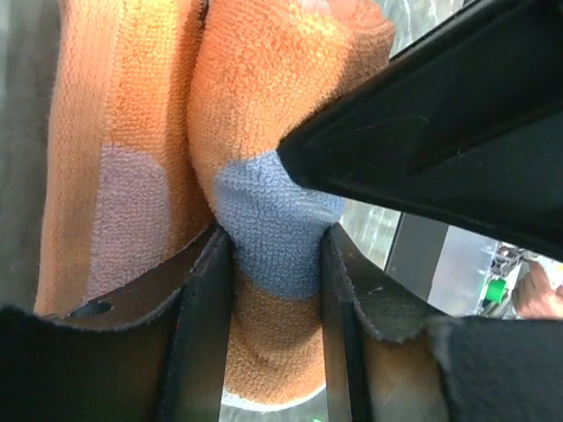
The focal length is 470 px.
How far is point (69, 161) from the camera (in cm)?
10.4
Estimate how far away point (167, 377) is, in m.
0.073
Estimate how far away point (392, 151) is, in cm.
10.9
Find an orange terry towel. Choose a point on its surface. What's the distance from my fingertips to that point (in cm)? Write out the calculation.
Where the fingertips would meet: pixel (278, 226), depth ≈ 14.9 cm
Orange terry towel: pixel (126, 204), depth ≈ 11.4 cm
Forward = object depth − fingertip depth = 11.4 − 14.9 = -3.5 cm
Right of the fingertips ≈ -3.6 cm
Down from the fingertips ≈ -1.0 cm
Distance = √(forward² + right² + down²) = √((-3.5)² + (-3.6)² + (-1.0)²) = 5.1 cm
